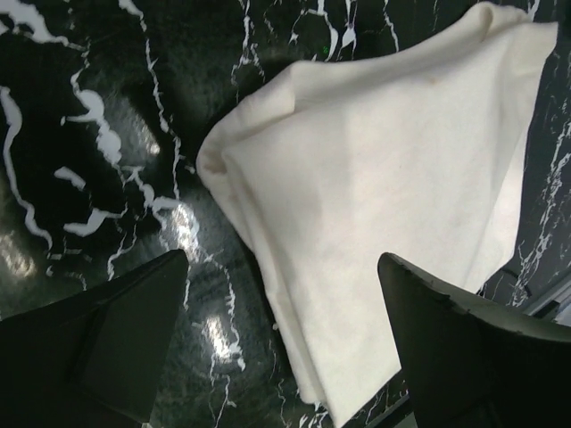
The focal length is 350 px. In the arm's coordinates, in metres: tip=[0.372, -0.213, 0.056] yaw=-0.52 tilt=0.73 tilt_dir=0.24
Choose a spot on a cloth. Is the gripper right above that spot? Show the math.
Cloth: at (350, 162)
Spot straight below the gripper: (256, 241)
Error right in the picture: about 0.050 m
Error up in the picture: about 0.033 m
Picture right, in the arm's axes = (cos(yaw), sin(yaw)) = (cos(-0.52), sin(-0.52)) = (0.868, -0.497)
Picture up, in the arm's axes = (-sin(yaw), cos(yaw)) = (0.497, 0.868)
Move = error right * picture right + error up * picture up = 0.050 * (0.868, -0.497) + 0.033 * (0.497, 0.868) = (0.060, 0.004) m
Goal = tip + move = (0.372, -0.213) + (0.060, 0.004) = (0.432, -0.209) m
Length of the move = sqrt(0.060^2 + 0.004^2) = 0.060 m
Lined up (within 0.02 m)? 0.060 >= 0.02, so no
